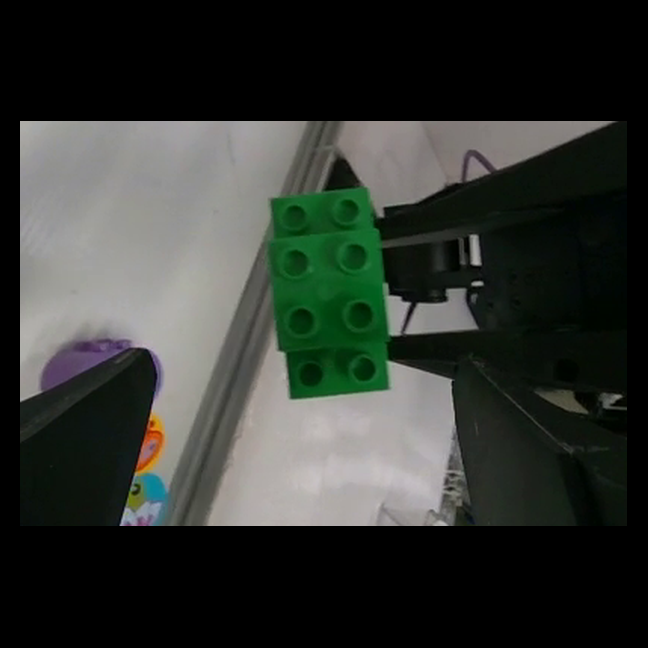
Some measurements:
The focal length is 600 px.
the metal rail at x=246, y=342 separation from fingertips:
34.9 centimeters
